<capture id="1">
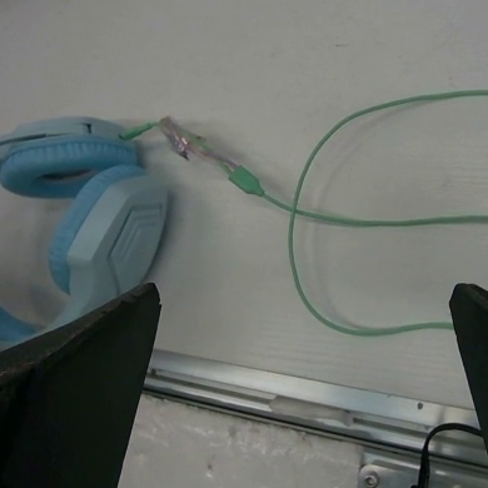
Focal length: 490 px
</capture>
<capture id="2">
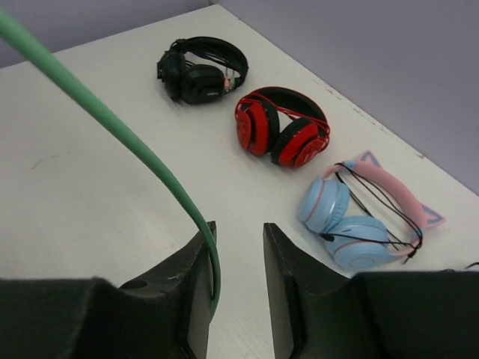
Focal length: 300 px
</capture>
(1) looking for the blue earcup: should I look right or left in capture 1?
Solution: left
